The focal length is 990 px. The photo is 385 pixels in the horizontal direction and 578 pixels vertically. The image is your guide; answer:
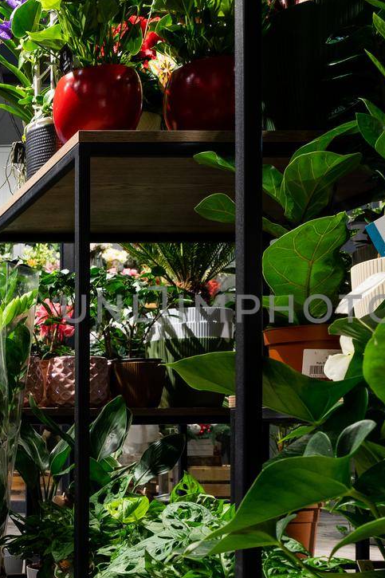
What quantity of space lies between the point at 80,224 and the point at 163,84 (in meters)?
0.33

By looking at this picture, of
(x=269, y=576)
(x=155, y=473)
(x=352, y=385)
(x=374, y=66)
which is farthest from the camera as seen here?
(x=155, y=473)

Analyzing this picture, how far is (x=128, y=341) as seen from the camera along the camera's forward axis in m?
2.63

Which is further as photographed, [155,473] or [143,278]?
[143,278]

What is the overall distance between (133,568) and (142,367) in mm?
810

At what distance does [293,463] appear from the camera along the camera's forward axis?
0.76 meters

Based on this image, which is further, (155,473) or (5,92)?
(5,92)

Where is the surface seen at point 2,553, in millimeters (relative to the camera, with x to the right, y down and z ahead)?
(-408, 571, 2157)

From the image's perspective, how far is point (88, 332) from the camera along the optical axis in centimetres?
193

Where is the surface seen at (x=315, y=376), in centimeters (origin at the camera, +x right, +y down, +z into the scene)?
(17, 12, 135)

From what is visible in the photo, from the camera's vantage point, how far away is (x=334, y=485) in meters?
0.77

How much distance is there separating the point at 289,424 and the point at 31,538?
3.03 feet

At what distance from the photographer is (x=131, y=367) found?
7.55 ft

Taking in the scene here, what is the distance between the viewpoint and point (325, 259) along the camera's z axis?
3.90ft

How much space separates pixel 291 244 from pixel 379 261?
0.36ft

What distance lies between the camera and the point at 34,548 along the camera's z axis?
2079 mm

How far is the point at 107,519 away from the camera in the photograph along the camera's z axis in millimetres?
1912

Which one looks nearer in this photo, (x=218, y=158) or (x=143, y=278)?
(x=218, y=158)

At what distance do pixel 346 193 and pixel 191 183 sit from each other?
0.31 metres

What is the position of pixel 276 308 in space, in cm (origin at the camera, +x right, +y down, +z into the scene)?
(12, 3, 140)

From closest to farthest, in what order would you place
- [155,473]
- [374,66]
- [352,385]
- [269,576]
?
[352,385], [269,576], [374,66], [155,473]

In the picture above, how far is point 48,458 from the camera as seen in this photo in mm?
2499

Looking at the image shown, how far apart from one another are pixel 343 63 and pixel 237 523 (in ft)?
3.74
